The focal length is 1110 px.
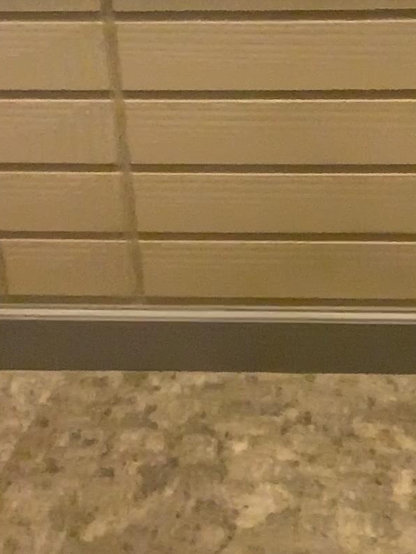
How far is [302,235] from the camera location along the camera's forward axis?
4.74 metres

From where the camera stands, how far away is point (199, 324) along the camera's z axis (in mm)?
4955

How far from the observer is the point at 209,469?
168 inches

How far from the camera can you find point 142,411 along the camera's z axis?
471cm

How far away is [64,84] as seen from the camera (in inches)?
182

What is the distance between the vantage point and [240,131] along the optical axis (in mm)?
4600

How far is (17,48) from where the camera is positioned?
4594mm

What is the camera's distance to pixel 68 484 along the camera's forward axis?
4.22 metres

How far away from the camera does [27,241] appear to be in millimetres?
4926
